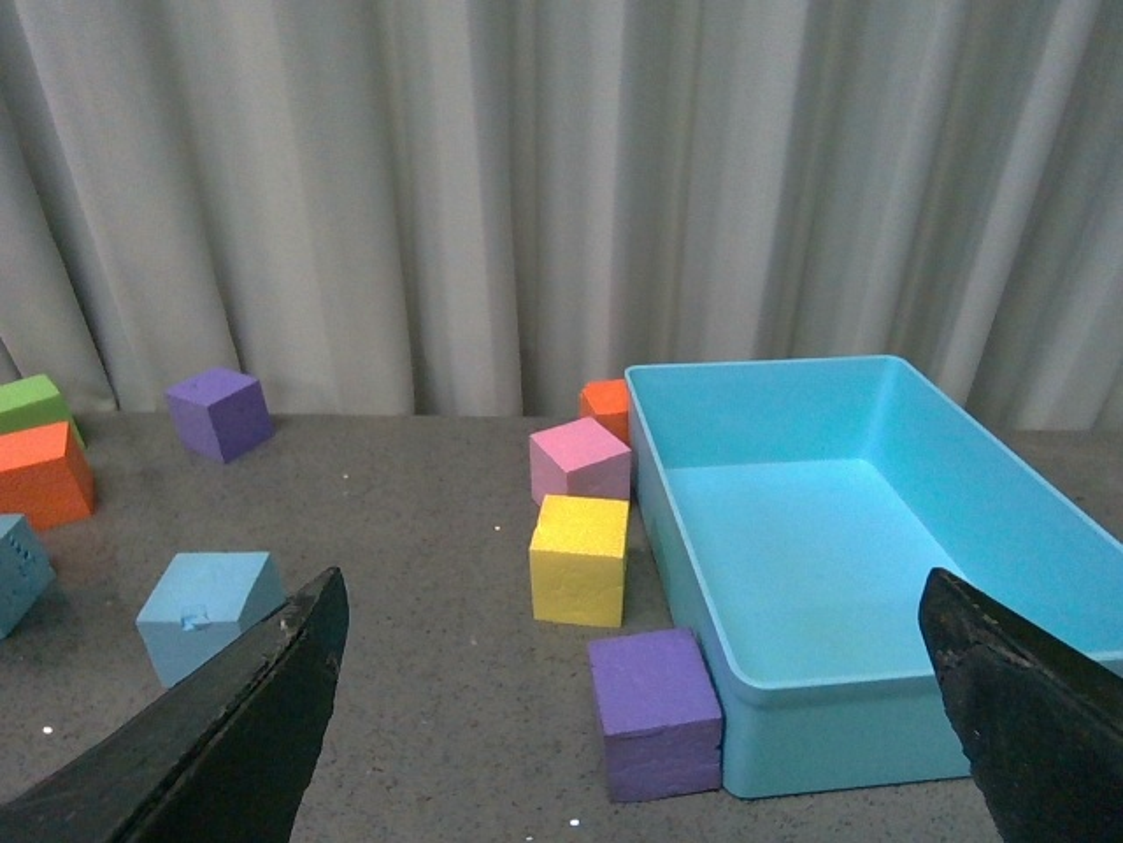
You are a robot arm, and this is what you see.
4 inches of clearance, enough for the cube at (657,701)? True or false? true
